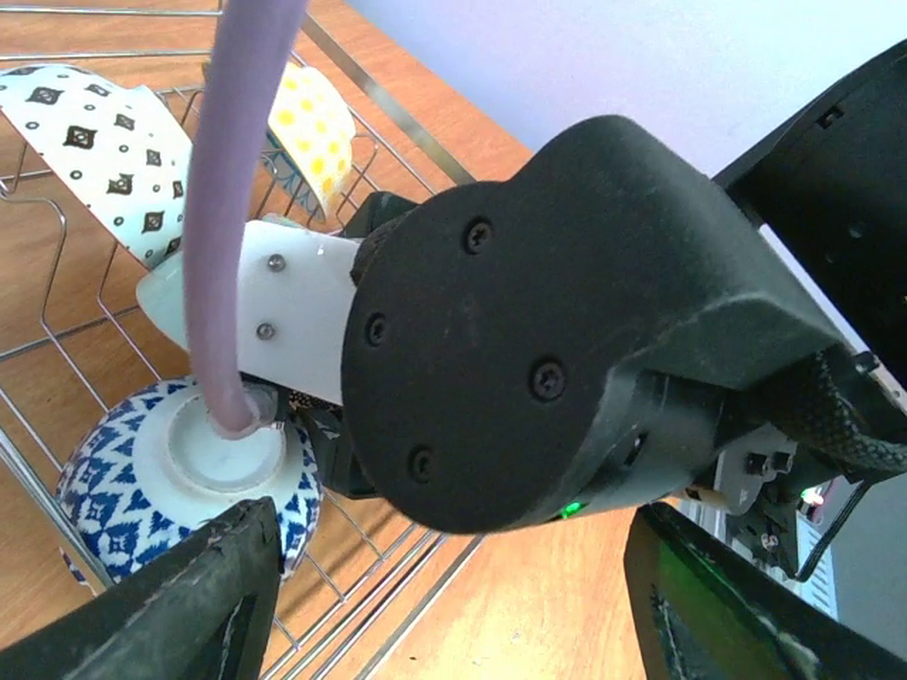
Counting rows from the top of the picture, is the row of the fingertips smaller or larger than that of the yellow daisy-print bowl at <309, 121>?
Larger
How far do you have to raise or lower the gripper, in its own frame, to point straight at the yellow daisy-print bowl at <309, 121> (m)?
0.044 metres up
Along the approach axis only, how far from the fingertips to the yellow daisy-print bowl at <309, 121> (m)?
0.277 metres
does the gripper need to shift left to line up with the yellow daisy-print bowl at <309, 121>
Yes
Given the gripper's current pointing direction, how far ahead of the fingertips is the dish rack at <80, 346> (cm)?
19.8 centimetres
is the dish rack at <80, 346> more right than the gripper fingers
No
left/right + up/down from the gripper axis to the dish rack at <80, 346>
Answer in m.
0.209 metres left / 0.067 metres down
